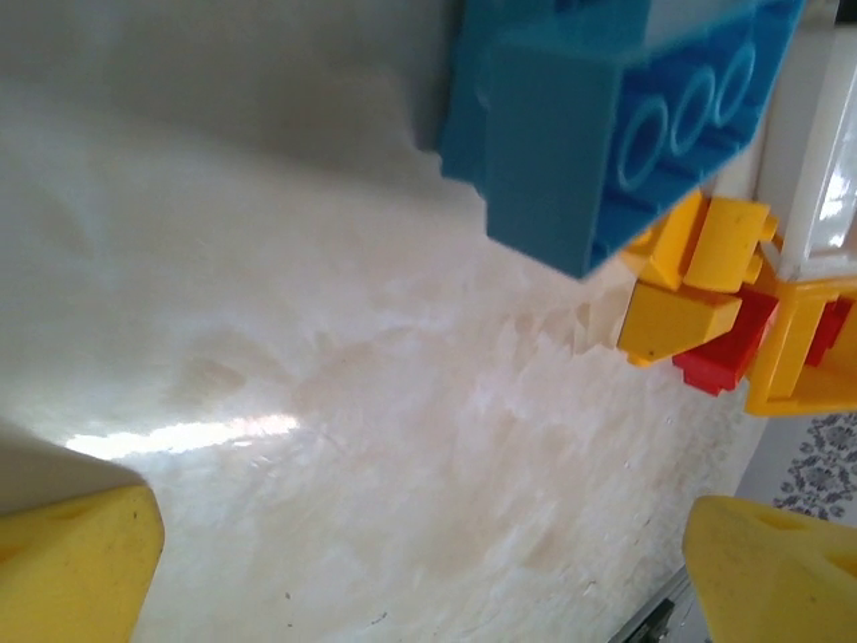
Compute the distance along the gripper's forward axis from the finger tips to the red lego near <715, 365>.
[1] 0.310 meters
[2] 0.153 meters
2
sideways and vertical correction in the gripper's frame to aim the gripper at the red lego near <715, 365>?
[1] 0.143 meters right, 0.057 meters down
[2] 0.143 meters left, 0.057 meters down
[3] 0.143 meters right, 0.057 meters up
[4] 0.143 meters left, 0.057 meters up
1
